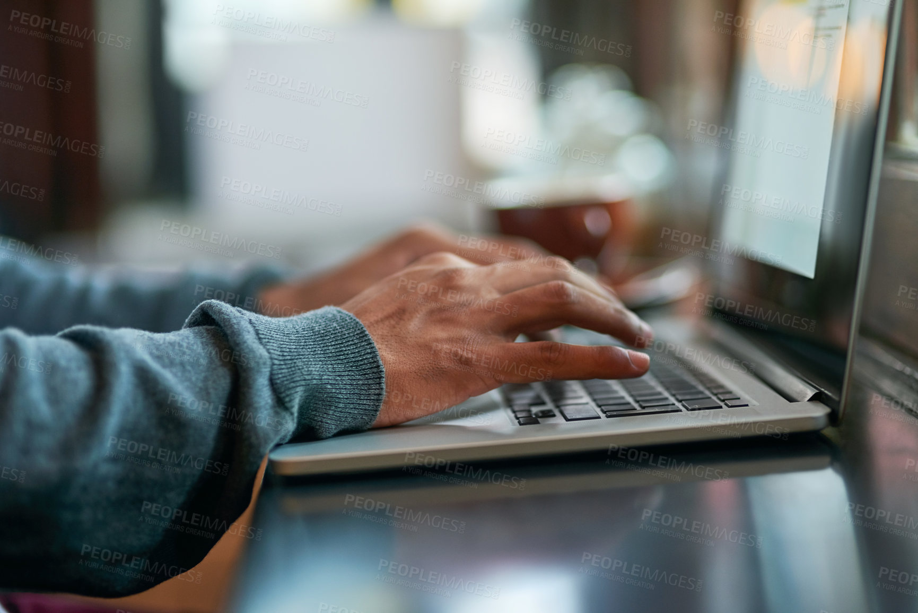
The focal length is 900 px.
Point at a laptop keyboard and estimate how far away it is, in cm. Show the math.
Position in the image: (621, 397)
Edges: (507, 403), (753, 403)
Span in the image = 753 - 507 = 246 px
True span ≈ 11.1 cm
Depth = focal length * true span / span in the image = 900 * 11.1 / 246 = 40.6 cm
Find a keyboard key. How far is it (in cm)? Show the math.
Position in the image: (645, 412)
Edges: (606, 415), (679, 409)
Span in the image = sqrt((679 - 606)^2 + (415 - 409)^2) = 73 px
True span ≈ 3.2 cm
Depth = focal length * true span / span in the image = 900 * 3.2 / 73 = 39.5 cm
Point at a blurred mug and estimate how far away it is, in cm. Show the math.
Position in the image: (578, 232)
Edges: (498, 218), (634, 243)
Span in the image = sqrt((634 - 498)^2 + (243 - 218)^2) = 138 px
True span ≈ 9.8 cm
Depth = focal length * true span / span in the image = 900 * 9.8 / 138 = 63.9 cm
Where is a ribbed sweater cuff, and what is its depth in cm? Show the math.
Position in the image: (323, 369)
Edges: (283, 317), (367, 428)
Span in the image = sqrt((367 - 283)^2 + (428 - 317)^2) = 139 px
True span ≈ 5.8 cm
Depth = focal length * true span / span in the image = 900 * 5.8 / 139 = 37.6 cm
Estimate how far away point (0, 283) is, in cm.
59.2
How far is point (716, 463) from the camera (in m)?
0.37
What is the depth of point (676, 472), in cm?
36.1
